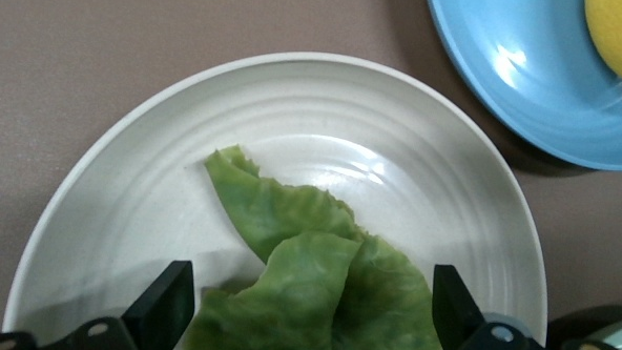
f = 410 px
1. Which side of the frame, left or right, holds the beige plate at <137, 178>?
Left
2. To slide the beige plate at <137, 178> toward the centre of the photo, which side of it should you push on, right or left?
Left
